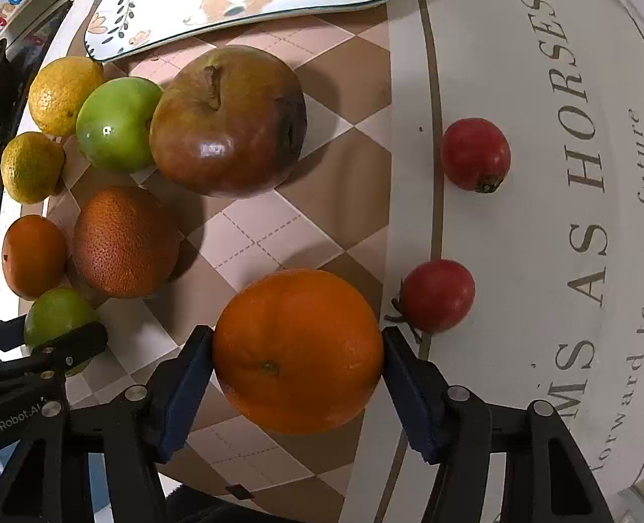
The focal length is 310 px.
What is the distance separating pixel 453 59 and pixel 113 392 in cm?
30.3

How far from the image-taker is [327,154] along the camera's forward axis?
5.71 inches

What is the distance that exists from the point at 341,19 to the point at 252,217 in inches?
5.06

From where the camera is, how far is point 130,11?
16.2 centimetres

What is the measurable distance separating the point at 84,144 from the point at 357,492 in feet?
0.805

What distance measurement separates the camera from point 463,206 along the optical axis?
13.4cm

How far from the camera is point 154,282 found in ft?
0.437

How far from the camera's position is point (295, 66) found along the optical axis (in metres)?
0.148

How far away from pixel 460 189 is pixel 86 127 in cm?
19.2

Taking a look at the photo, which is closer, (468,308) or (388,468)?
(468,308)

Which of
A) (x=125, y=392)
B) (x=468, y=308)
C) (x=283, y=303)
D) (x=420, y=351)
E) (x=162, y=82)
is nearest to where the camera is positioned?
(x=125, y=392)

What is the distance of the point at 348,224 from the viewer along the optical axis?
14.4 cm

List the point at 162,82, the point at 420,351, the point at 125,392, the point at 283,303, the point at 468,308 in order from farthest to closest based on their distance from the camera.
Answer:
1. the point at 162,82
2. the point at 420,351
3. the point at 468,308
4. the point at 283,303
5. the point at 125,392

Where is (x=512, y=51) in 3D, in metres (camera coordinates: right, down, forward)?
(0.114, -0.119, 0.124)

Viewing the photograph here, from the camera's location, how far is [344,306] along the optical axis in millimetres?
93

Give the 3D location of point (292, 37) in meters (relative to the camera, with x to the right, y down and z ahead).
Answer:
(-0.015, -0.131, 0.147)

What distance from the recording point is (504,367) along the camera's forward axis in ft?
0.425

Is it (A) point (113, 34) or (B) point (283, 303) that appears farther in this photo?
(A) point (113, 34)

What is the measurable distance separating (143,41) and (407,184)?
208mm

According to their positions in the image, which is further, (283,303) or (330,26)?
(330,26)

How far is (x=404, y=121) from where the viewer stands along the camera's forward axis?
0.138 meters

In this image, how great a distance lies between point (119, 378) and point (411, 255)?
199 mm

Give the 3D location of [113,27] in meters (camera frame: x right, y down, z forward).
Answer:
(-0.168, -0.194, 0.158)
